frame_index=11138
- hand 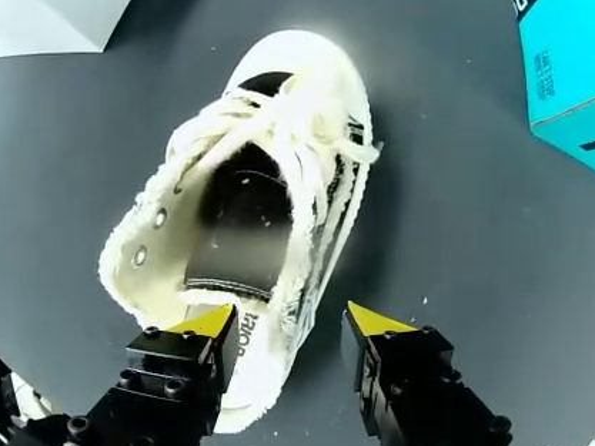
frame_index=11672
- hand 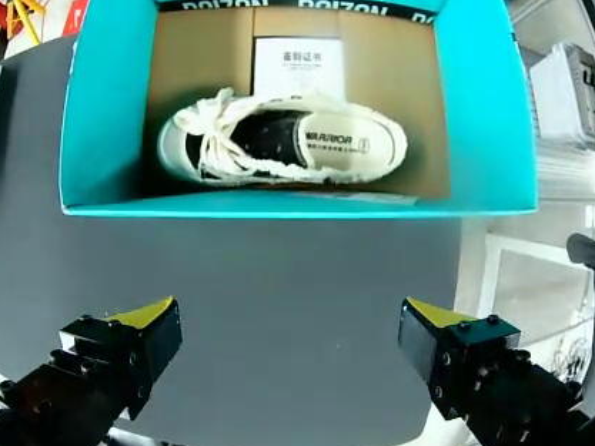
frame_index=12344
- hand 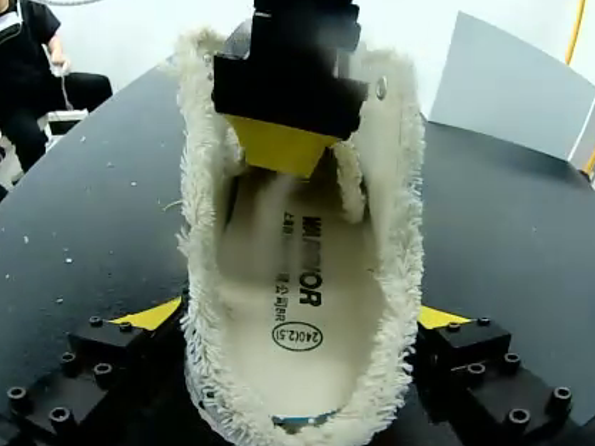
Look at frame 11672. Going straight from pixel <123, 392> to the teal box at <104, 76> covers 28.7 centimetres.
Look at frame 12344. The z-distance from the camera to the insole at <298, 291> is 10.8 centimetres.
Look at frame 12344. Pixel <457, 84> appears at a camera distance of 28.6 centimetres.
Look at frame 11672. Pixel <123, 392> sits 6.7 centimetres from the camera.
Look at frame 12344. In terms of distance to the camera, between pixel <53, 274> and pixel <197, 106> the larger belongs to pixel <53, 274>.
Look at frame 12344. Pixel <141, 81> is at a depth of 32.8 centimetres.
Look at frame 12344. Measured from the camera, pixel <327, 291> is 10.9 centimetres away.
